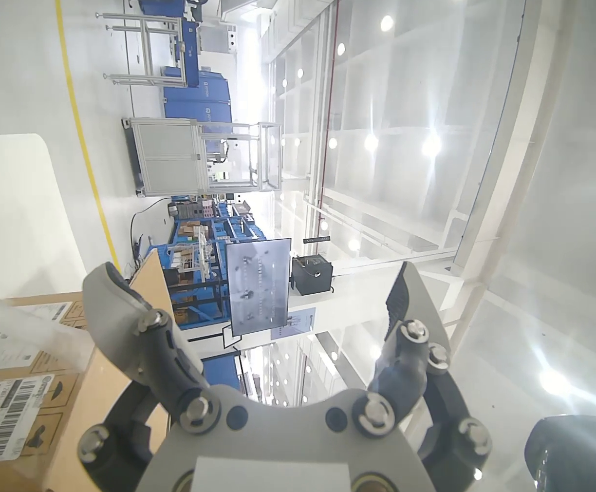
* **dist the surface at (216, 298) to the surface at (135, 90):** 303 cm.
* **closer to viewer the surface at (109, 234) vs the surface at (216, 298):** The surface at (109, 234).
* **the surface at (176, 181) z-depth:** 291 cm.
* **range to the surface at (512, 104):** 290 cm.
